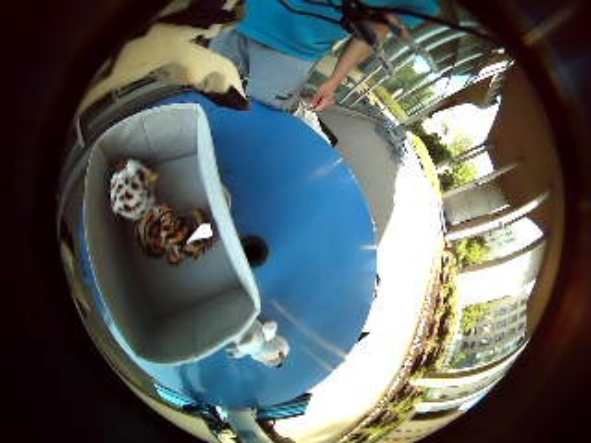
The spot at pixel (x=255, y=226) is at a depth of 0.315 m.
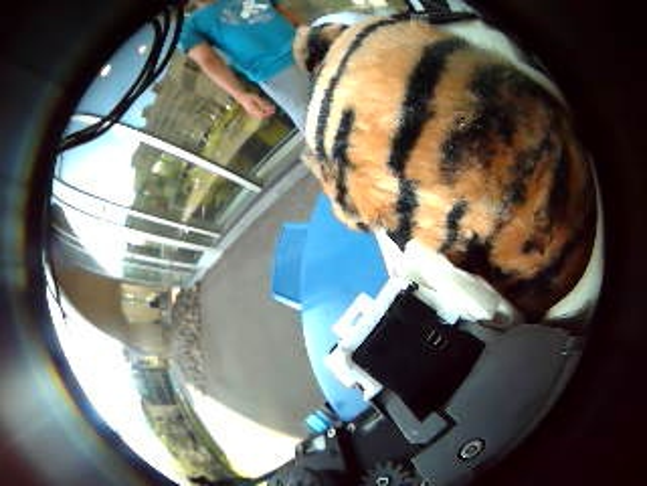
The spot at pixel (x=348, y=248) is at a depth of 0.328 m.
